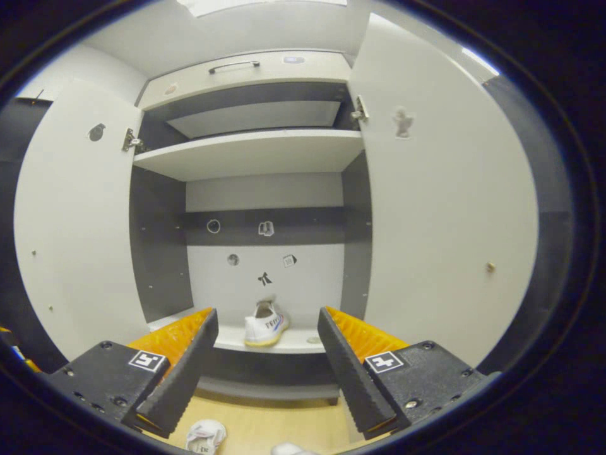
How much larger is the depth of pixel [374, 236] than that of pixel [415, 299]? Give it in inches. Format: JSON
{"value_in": 4.9}
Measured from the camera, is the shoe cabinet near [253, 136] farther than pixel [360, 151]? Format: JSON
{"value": false}
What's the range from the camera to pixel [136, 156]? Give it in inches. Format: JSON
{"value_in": 11.7}
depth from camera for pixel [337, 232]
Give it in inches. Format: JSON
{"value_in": 22.2}
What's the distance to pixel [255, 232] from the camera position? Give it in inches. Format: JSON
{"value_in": 22.0}
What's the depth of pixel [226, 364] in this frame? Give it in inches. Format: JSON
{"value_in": 17.4}
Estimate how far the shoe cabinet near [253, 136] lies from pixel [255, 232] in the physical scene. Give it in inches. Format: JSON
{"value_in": 12.5}
